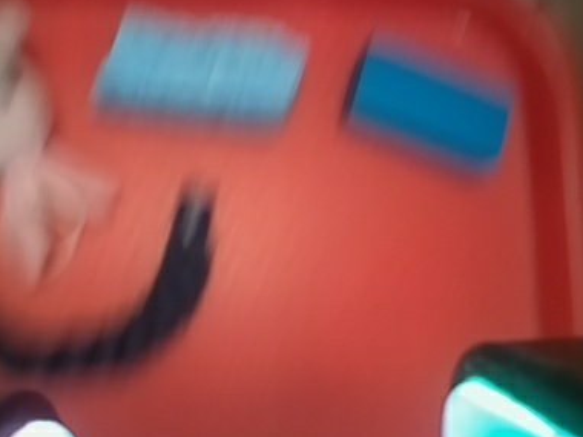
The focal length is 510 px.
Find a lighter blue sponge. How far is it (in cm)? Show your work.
Position in the image: (181, 68)
Endpoints: (107, 60), (301, 73)
Apparent span = √((301 - 107)² + (73 - 60)²) = 194 px
True span ≈ 7.4 cm
Distance from the camera = focal length · true span / apparent span = 510 · 7.4 / 194 = 19.5 cm
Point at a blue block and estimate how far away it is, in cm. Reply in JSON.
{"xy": [407, 78], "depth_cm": 19.8}
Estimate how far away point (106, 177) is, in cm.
18.8
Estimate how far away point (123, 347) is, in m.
0.183
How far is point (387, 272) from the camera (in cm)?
20.0
